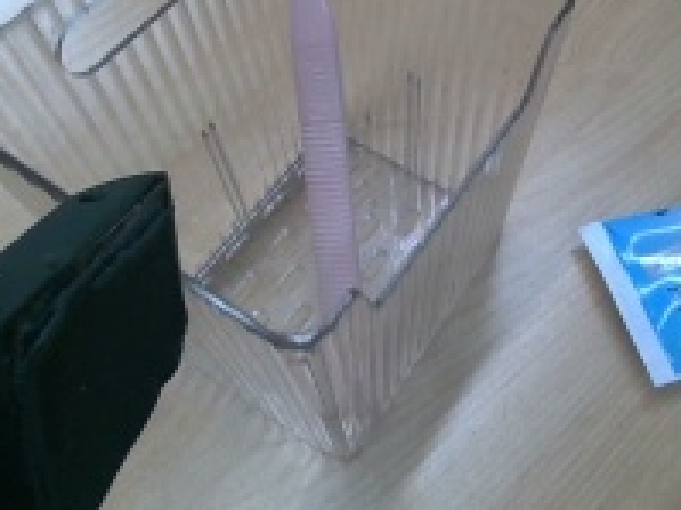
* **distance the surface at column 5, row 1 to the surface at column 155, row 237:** 28.7cm
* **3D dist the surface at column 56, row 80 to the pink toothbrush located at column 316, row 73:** 6.2cm
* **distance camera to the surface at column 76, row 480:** 7.7cm
